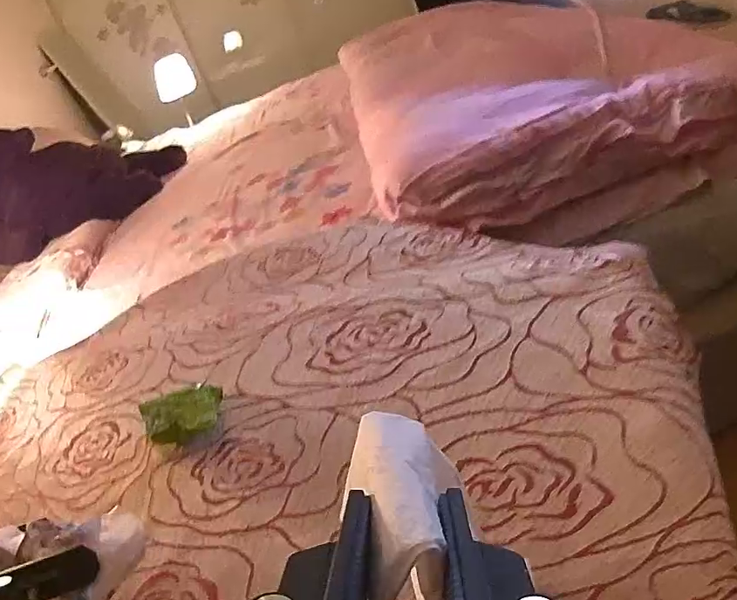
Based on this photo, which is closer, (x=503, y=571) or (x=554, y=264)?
(x=503, y=571)

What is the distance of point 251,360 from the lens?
379 mm

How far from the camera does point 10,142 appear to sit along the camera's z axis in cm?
131.9

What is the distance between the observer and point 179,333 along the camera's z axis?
44.9 cm

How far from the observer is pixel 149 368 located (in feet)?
1.371

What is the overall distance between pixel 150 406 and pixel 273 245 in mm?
265

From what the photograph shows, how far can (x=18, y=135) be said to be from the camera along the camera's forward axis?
4.393 feet

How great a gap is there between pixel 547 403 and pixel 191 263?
809mm

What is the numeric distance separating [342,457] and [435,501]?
0.585ft

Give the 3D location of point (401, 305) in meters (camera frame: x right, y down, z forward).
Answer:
(0.023, 0.004, 0.374)

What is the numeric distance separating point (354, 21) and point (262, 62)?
0.669m

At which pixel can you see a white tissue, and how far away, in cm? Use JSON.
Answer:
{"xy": [398, 477], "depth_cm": 11.5}

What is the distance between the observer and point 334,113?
1.462m

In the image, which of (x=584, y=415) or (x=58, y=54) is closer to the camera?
(x=584, y=415)

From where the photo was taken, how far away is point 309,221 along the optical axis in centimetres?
90.2

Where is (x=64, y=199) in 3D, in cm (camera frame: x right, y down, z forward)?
(-88.7, -32.0, 137.6)

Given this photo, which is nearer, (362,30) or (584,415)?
(584,415)

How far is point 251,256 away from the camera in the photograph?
0.557 meters
